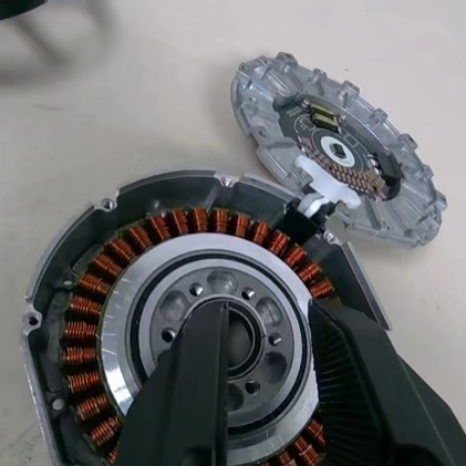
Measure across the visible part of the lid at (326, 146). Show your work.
Actual span ≈ 8.9 cm
Opposite edges: (239, 66), (428, 240)
Apparent span = √((428 - 239)² + (240 - 66)²) = 257 px
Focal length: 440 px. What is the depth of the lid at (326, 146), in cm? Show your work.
Distance from the camera = focal length · actual span / apparent span = 440 · 8.9 / 257 = 15.2 cm
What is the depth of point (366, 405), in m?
0.07
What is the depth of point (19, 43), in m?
0.15
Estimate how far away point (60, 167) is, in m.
0.14
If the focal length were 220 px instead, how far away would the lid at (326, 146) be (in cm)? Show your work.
Distance from the camera = focal length · actual span / apparent span = 220 · 8.9 / 257 = 7.6 cm
